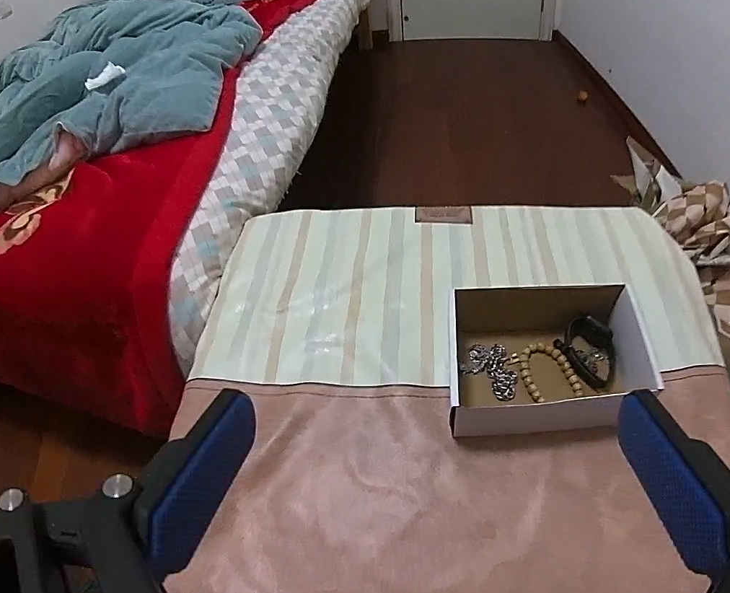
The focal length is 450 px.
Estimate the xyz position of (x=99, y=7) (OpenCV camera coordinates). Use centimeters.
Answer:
(-88.2, -85.6, 98.0)

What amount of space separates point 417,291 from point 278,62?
72.5cm

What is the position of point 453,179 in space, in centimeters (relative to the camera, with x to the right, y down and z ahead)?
(27.2, -36.6, 133.0)

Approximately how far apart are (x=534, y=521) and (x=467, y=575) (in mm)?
73

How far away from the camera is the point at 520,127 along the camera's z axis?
1484mm

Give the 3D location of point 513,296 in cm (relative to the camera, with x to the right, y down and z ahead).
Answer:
(13.8, 0.1, 39.9)

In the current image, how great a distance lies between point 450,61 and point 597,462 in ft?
6.762

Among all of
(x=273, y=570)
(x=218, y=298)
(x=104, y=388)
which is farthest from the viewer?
(x=104, y=388)

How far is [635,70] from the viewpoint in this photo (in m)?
1.275

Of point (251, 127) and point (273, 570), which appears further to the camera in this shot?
point (251, 127)

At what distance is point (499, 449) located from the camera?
368 mm

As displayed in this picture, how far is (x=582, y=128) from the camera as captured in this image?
144.7cm

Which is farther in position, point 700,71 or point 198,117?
point 700,71

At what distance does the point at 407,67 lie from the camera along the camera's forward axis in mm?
1912

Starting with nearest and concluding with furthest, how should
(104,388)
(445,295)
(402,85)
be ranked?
(445,295)
(104,388)
(402,85)

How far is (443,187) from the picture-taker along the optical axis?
4.288 feet

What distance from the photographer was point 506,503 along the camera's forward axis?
0.337 meters

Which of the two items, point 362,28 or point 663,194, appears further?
point 362,28

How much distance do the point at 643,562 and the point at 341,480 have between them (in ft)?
0.910

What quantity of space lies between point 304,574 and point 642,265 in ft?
1.647

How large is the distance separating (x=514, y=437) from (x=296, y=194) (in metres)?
1.145

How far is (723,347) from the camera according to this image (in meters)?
0.610

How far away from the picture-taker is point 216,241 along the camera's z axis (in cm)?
56.4
